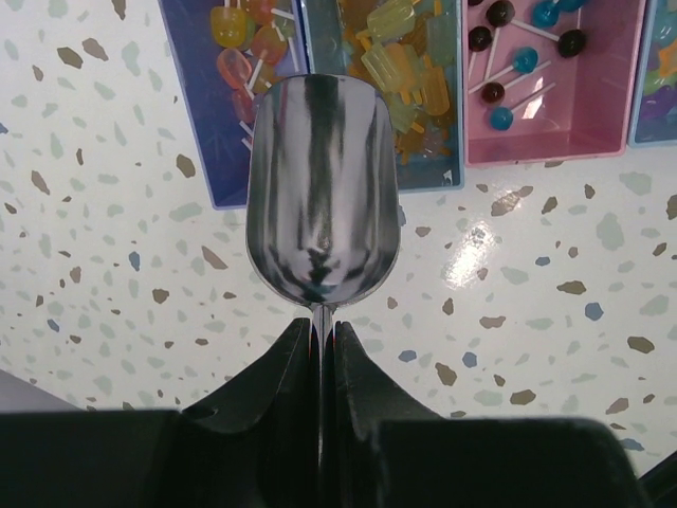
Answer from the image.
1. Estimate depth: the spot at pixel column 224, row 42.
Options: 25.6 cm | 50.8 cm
25.6 cm
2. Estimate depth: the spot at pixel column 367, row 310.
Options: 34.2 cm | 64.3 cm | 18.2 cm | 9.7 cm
34.2 cm
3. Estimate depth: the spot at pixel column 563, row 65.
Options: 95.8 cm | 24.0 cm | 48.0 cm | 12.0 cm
24.0 cm
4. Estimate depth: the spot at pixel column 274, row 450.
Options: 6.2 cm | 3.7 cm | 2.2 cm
6.2 cm
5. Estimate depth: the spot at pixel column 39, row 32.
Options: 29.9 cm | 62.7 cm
29.9 cm
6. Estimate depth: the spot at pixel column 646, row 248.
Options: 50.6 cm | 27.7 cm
27.7 cm
